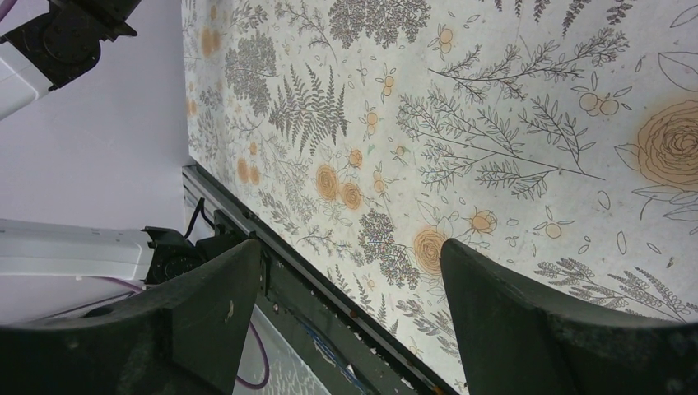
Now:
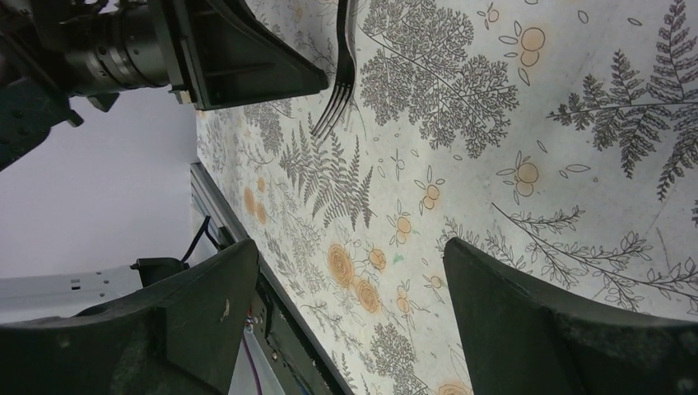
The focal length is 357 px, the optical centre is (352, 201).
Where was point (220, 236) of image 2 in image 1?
[216, 217]
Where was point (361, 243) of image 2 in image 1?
[342, 152]
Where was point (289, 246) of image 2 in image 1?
[282, 191]
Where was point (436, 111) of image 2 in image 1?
[384, 20]
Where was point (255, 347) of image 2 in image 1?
[257, 314]
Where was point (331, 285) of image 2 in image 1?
[321, 206]
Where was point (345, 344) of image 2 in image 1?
[337, 253]
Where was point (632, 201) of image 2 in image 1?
[504, 24]
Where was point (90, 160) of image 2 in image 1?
[90, 163]
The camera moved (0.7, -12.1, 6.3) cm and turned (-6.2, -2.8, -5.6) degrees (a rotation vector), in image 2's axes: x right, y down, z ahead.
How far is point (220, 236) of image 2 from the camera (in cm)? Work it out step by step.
Match in image 1: (216, 217)
Lens distortion: small
Without the rotation = (216, 217) rotated by (6.2, 2.8, 5.6) degrees = (236, 166)
Parallax in y = 166 - 236 = -70 px
Pixels from centre = 166 - 201 = -35 px
Depth = (focal length · move down - pixels from centre · move ahead) / parallax = (357 · (-12.1) - (-35) · 6.3) / (-70) = (-4319.7 - (-220.5)) / (-70) = -4099.2 / (-70) = 58.6 cm
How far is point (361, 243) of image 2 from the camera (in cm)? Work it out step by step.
Match in image 1: (342, 152)
Lens distortion: small
Without the rotation = (342, 152) rotated by (6.2, 2.8, 5.6) degrees = (366, 112)
Parallax in y = 112 - 243 = -131 px
Pixels from centre = 112 - 201 = -89 px
Depth = (focal length · move down - pixels from centre · move ahead) / parallax = (357 · (-12.1) - (-89) · 6.3) / (-131) = (-4319.7 - (-560.7)) / (-131) = -3759 / (-131) = 28.7 cm
